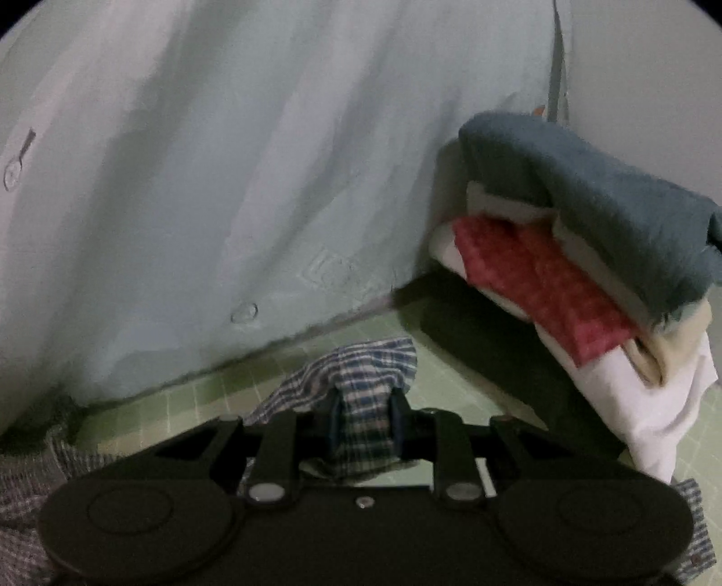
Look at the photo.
est. distance the spot at (422, 239) to the pale sheet @ (225, 158)	23 cm
camera-nearest of the spot at (422, 239) and the pale sheet @ (225, 158)	the pale sheet @ (225, 158)
the mat @ (180, 406) observed depth	34 cm
